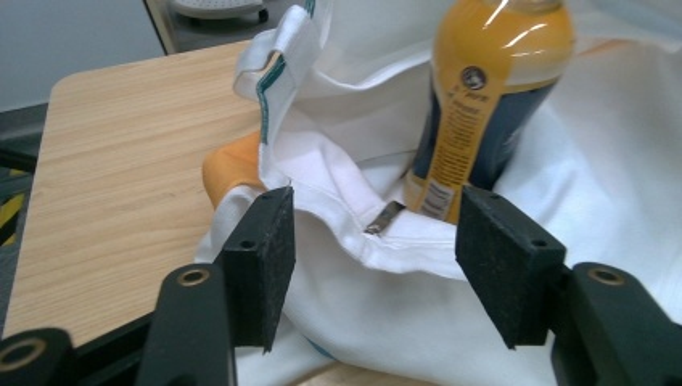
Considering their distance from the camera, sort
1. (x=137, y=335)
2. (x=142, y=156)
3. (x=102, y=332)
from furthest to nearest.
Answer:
(x=142, y=156), (x=102, y=332), (x=137, y=335)

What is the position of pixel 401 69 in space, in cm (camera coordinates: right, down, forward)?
(3.9, -8.0, 22.6)

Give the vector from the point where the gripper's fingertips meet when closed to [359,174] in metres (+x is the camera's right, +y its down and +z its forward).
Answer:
(0.001, -0.018, 0.093)

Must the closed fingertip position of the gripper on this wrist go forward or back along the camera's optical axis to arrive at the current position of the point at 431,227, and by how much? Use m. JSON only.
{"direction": "forward", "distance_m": 0.059}

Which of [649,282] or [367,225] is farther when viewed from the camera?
[649,282]

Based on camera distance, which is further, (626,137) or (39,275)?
(626,137)

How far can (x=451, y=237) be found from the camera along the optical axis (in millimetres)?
167

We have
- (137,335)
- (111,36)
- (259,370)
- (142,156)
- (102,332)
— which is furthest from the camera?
(111,36)

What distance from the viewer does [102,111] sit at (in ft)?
1.043

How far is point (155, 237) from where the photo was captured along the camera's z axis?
0.755ft

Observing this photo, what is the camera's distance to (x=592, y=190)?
0.193 metres

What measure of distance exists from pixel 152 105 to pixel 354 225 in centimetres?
27.2

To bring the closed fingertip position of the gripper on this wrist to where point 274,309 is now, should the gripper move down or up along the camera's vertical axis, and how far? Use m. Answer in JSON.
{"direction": "down", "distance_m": 0.019}

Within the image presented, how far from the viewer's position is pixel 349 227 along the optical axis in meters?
0.144

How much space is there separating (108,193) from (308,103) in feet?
0.530

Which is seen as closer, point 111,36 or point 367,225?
point 367,225

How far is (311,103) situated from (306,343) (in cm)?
15.0

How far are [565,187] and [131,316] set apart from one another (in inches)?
9.88

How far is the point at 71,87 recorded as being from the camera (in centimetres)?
34.3

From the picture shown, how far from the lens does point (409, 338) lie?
158 mm

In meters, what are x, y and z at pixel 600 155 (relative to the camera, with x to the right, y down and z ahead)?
(0.178, -0.026, 0.238)

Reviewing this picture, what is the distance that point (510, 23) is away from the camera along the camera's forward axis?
140 millimetres

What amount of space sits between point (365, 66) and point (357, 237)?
14.0 cm

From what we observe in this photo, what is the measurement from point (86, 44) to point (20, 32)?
0.158 metres

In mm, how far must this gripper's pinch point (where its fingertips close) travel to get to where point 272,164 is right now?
66

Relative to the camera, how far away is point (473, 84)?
6.01 inches

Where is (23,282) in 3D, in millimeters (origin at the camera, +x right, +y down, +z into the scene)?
(-193, 54, 210)
